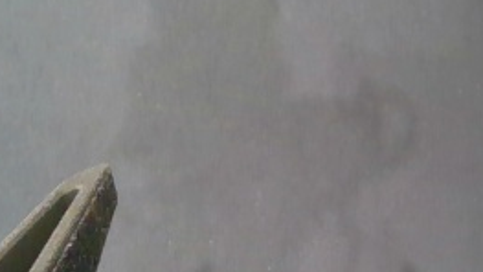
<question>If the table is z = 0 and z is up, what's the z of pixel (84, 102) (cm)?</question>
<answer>About 0.0 cm</answer>
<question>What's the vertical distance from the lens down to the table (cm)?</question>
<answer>About 31.6 cm</answer>
